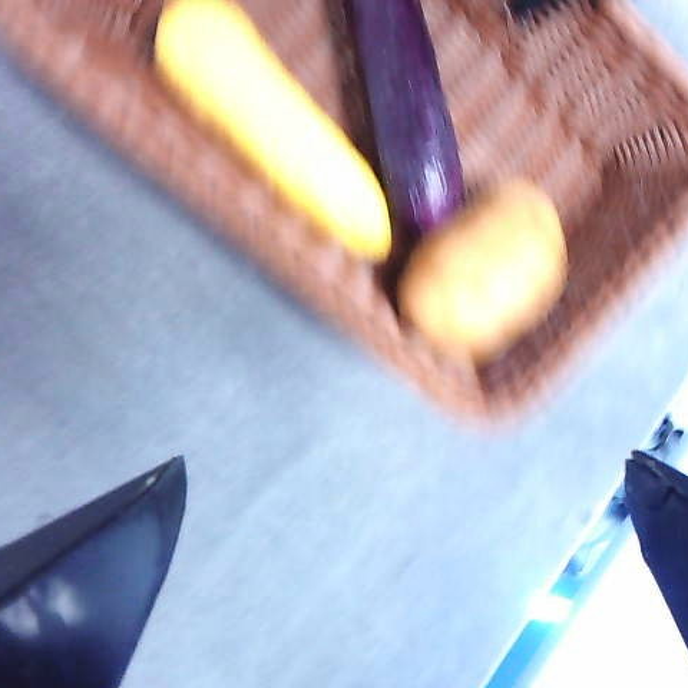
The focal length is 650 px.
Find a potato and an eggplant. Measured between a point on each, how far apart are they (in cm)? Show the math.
Potato: pixel (480, 278), depth ≈ 31.0 cm
Eggplant: pixel (412, 121), depth ≈ 32.4 cm
Difference in the image plane ≈ 8.6 cm
Depth difference = 32.4 - 31.0 = 1.4 cm
Total distance = √(difference in the image plane² + depth difference²) = √(8.6² + 1.4²) = 8.7 cm
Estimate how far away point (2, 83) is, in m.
0.387
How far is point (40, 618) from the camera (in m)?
0.069
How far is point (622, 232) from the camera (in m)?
0.359
